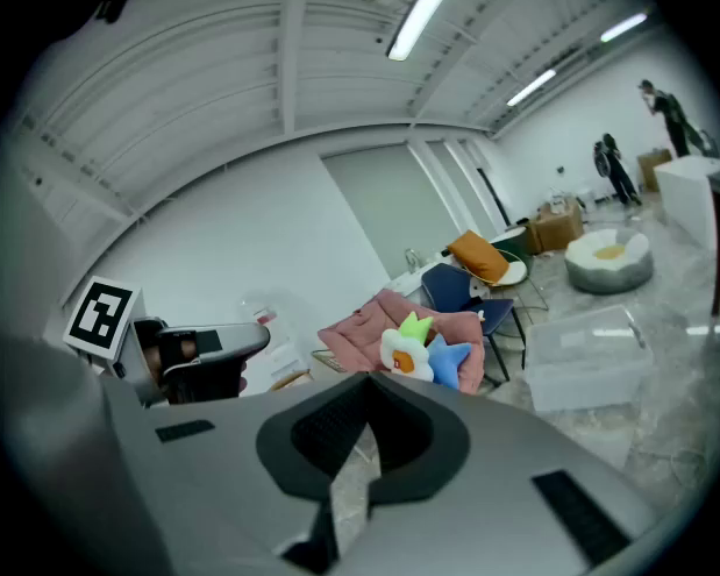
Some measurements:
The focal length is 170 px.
What's the range from the camera to the pillows seen at 416,348 in cm? Answer in a sentence.
=> The camera depth at the pillows seen at 416,348 is 76 cm.
Depth of the spot at pixel 361,149 from the viewer in cm? Answer in a sentence.
=> The distance from the camera to the spot at pixel 361,149 is 197 cm.
What's the distance between the spot at pixel 379,162 and the pillows seen at 416,348 in cm? Answer in a sentence.
=> A string stretched from the spot at pixel 379,162 to the pillows seen at 416,348 would measure 232 cm.
does the spot at pixel 379,162 exceed 100 cm in distance from the camera
Reply YES or NO.
=> YES
camera to the spot at pixel 379,324 distance pls
Give it in cm. Answer in a sentence.
=> From the viewpoint of this photo, the spot at pixel 379,324 is 116 cm away.
At what distance from the camera does the spot at pixel 327,274 appear in cm? Answer in a sentence.
=> The camera sees the spot at pixel 327,274 at a depth of 157 cm.
Distance to the spot at pixel 296,157 exceeds distance to the spot at pixel 222,313 by how much in cm? Answer in a sentence.
=> Along the viewing axis, the spot at pixel 296,157 lies beyond the spot at pixel 222,313 by 29 cm.
